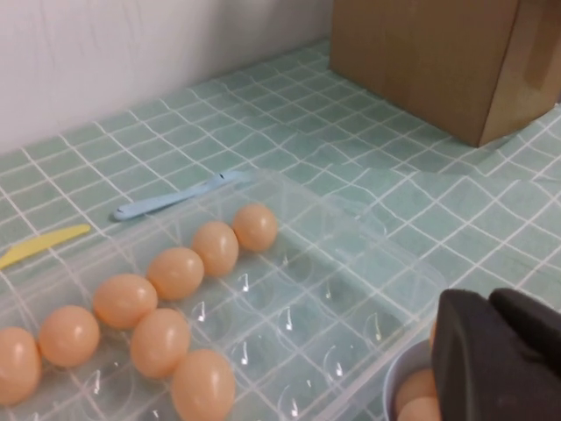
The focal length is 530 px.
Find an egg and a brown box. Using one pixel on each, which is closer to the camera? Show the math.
Egg: pixel (203, 381), depth ≈ 34.7 cm
Brown box: pixel (472, 66), depth ≈ 61.3 cm
Depths: 34.7 < 61.3
Closer to the camera: egg
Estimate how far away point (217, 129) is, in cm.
69.7
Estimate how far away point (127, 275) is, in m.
0.429
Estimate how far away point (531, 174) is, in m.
0.601
